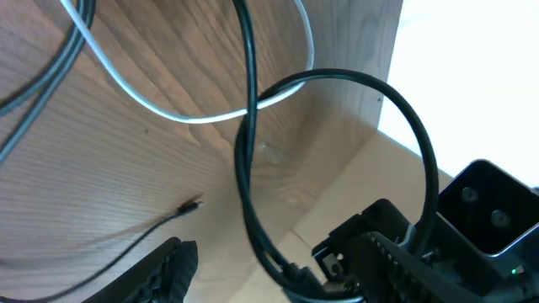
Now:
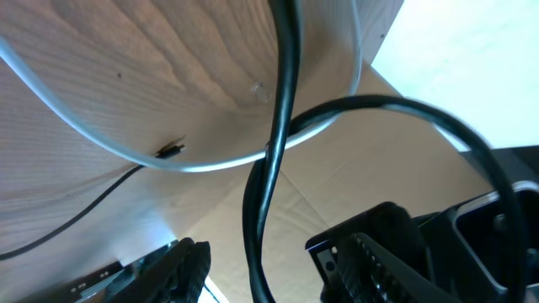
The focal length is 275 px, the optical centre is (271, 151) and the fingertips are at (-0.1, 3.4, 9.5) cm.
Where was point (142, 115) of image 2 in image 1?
[165, 168]
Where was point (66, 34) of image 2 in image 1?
[111, 96]
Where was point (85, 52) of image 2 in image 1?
[122, 111]
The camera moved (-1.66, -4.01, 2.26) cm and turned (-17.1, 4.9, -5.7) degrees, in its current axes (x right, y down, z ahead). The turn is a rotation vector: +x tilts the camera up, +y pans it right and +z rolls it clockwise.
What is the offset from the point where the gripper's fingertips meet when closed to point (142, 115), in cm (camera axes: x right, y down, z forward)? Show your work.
Match in image 1: (165, 168)
Lens distortion: small
Corrected for the turn = (165, 168) rotated by (17.1, -4.9, 5.7) degrees = (136, 71)
Shift in y = 71 - 115 = -44 px
Pixels from centre = 71 - 151 = -80 px
Depth = (focal length · move down - pixels from centre · move ahead) / shift = (275 · (-4.01) - (-80) · 2.26) / (-44) = (-1102.75 - (-180.8)) / (-44) = -921.95 / (-44) = 21.0 cm
Right of the camera = (x - centre x) · depth / focal length = (142 - 271) · 21.0 / 275 = -9.9 cm
Down from the camera = (y - centre y) · depth / focal length = (115 - 151) · 21.0 / 275 = -2.7 cm
Offset = (right, down, depth) - fingertips = (-9.9, -2.7, 21.0) - (-0.1, 3.4, 9.5) = (-9.8, -6.1, 11.5) cm
Between the fingers? no
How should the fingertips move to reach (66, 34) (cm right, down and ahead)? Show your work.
Match in image 1: (111, 96)
Lens distortion: small
Corrected for the turn = (111, 96) rotated by (17.1, -4.9, 5.7) degrees = (66, -25)
Shift in y = -25 - 34 = -59 px
Pixels from centre = -25 - 151 = -176 px
Depth = (focal length · move down - pixels from centre · move ahead) / shift = (275 · (-4.01) - (-176) · 2.26) / (-59) = (-1102.75 - (-397.76)) / (-59) = -704.99 / (-59) = 11.9 cm
Right of the camera ≈ -9.0 cm
Down from the camera ≈ -5.2 cm
Offset = (right, down, depth) - fingertips = (-9.0, -5.2, 11.9) - (-0.1, 3.4, 9.5) = (-8.9, -8.6, 2.4) cm
Between the fingers? no
